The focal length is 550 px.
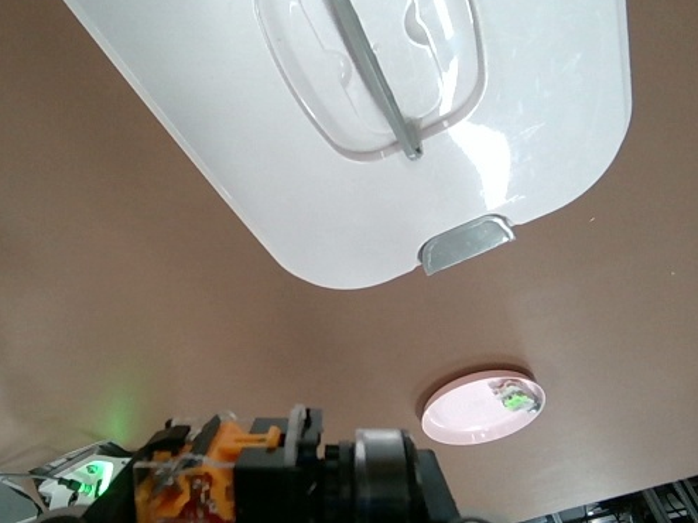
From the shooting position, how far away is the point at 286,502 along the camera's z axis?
118 mm

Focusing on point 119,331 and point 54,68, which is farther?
point 119,331

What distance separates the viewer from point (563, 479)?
1.061m

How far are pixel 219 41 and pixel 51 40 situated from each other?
8.24 inches

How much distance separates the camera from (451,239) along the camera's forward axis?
0.370 metres

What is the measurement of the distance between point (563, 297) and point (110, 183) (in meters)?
0.521

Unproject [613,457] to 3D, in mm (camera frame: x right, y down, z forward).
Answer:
(486, 361, 1015)

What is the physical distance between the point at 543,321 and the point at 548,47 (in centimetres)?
47.4

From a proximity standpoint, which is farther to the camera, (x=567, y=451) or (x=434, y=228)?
(x=567, y=451)

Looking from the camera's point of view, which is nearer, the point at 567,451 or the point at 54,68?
the point at 54,68

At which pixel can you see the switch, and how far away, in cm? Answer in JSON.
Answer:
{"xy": [93, 477], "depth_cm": 80.3}

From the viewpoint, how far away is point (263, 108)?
0.291 meters

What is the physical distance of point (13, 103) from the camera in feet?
1.374

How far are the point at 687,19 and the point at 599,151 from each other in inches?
8.11

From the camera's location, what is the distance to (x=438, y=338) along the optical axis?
27.45 inches

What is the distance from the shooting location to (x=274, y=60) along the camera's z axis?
274 mm

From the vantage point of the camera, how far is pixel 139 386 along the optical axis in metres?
0.687

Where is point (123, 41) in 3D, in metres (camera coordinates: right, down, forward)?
(-0.107, -0.105, 0.258)
